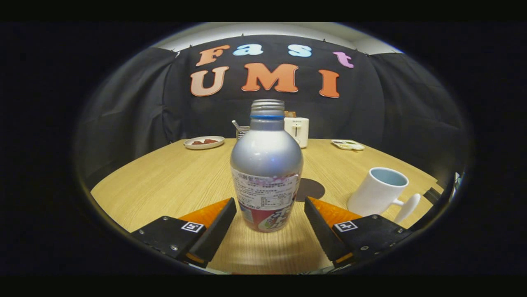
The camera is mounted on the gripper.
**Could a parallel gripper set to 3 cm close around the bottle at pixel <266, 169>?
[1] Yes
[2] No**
2

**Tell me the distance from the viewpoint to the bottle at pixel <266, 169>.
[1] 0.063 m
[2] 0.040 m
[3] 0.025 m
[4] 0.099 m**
4

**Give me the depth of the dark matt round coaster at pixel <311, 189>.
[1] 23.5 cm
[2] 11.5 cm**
1

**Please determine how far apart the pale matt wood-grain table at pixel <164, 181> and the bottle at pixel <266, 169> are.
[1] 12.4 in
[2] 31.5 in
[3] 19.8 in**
1

